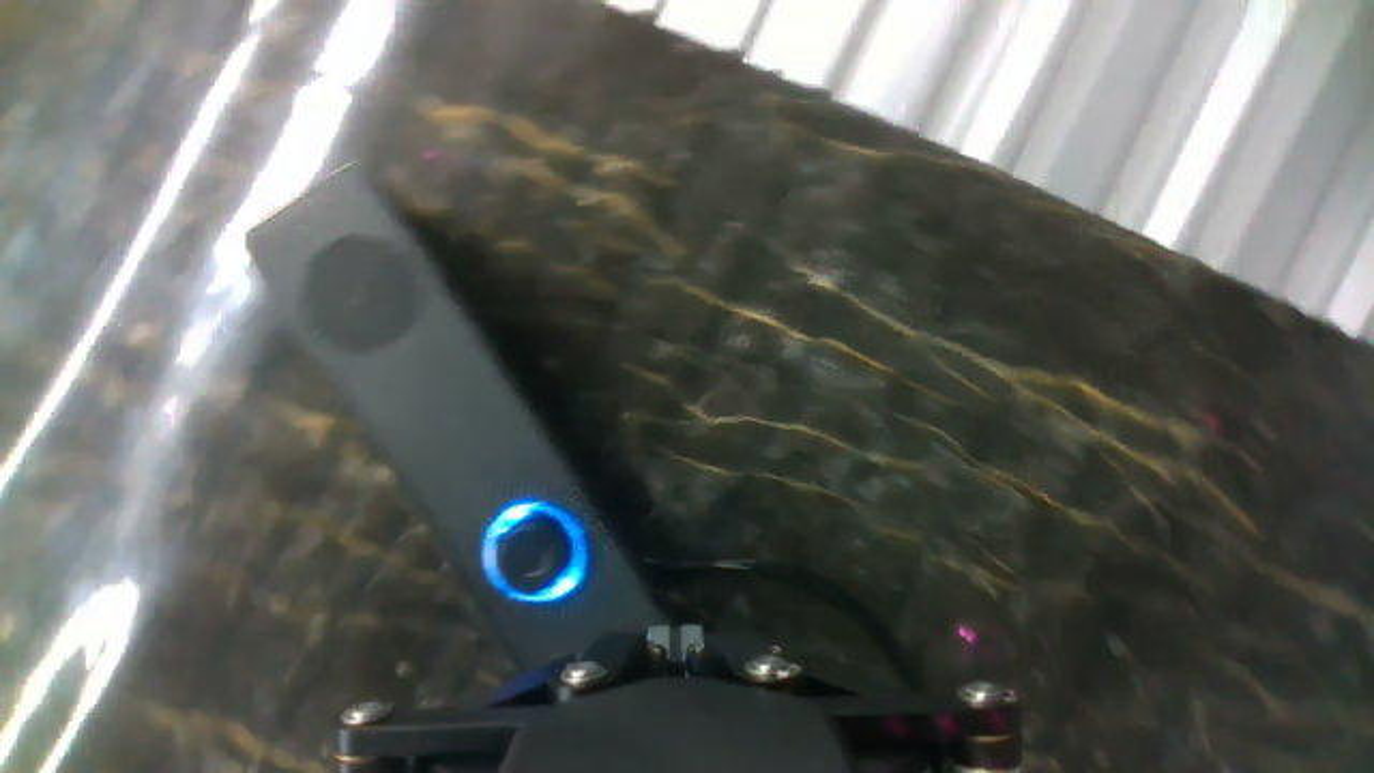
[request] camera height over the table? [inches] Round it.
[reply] 16
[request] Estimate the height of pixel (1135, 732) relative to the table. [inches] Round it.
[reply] 0
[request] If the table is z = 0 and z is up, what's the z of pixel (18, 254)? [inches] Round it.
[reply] 0
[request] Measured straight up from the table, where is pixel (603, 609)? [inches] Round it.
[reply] 2
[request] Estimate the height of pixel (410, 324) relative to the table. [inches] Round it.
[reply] 2
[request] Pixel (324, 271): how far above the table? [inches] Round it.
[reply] 2
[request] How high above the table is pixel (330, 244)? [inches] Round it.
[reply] 2
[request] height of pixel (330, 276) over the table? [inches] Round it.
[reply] 2
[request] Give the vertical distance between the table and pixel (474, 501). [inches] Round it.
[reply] 2
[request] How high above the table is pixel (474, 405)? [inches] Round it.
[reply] 2
